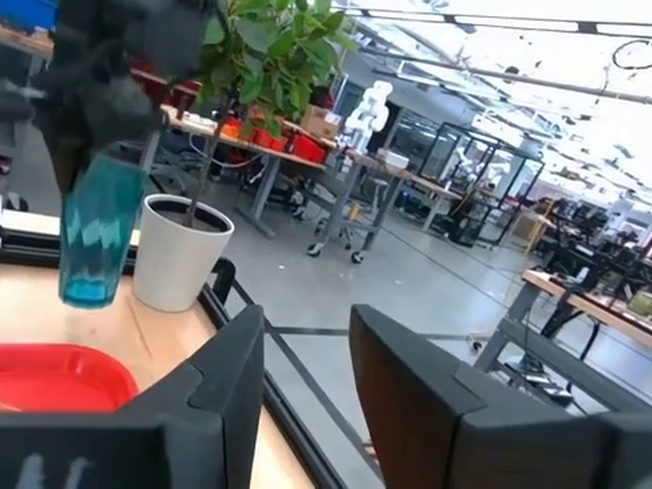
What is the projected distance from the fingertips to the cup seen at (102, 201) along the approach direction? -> 332 mm more.
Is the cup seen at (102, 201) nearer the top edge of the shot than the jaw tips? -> Yes.
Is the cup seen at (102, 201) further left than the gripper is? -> yes
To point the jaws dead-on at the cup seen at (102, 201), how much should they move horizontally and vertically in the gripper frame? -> Go 173 mm to the left and 57 mm down.
